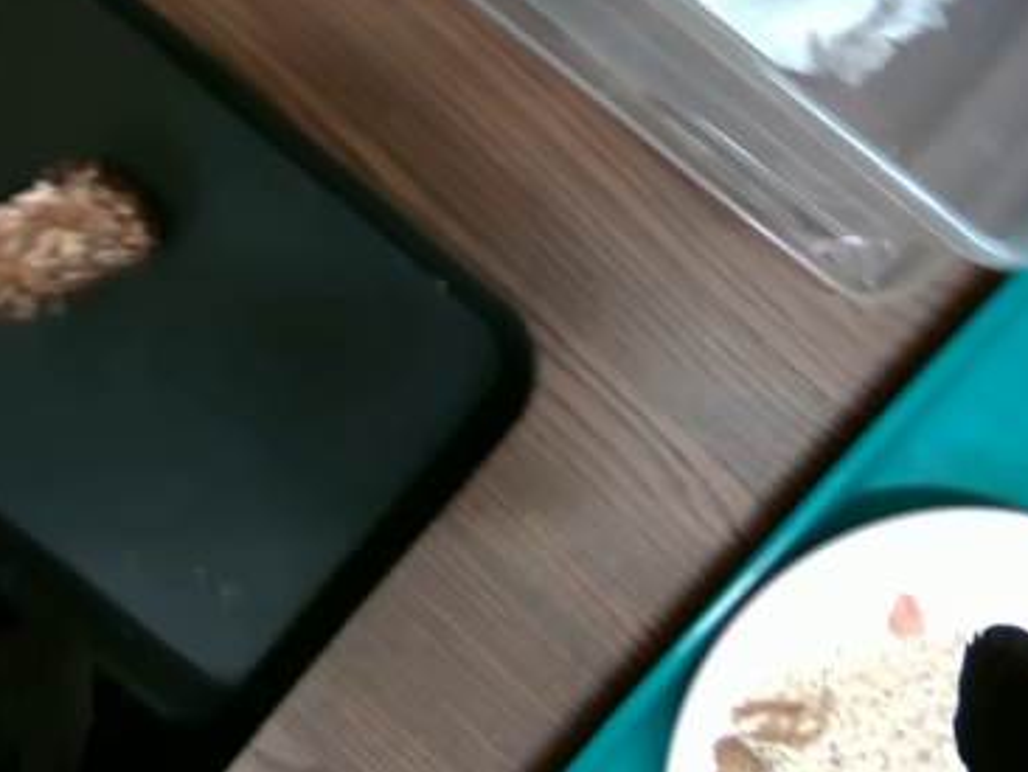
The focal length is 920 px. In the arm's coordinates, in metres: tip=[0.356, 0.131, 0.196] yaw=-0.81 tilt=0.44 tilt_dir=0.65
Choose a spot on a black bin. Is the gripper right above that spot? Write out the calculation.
Black bin: pixel (273, 419)
Where the gripper would land: (492, 430)
Offset right in the picture ≈ -0.072 m
Offset up in the picture ≈ 0.003 m
Picture right, in the arm's axes = (cos(yaw), sin(yaw)) = (cos(-0.81), sin(-0.81)) = (0.689, -0.724)
Picture up, in the arm's axes = (-sin(yaw), cos(yaw)) = (0.724, 0.689)
Move = offset right × picture right + offset up × picture up = -0.072 × (0.689, -0.724) + 0.003 × (0.724, 0.689) = (-0.047, 0.054) m
Goal = tip + move = (0.356, 0.131) + (-0.047, 0.054) = (0.309, 0.185) m
Distance to move = √((-0.047)² + 0.054²) = 0.072 m
Lined up (within 0.02 m)? 0.072 ≥ 0.02, so no
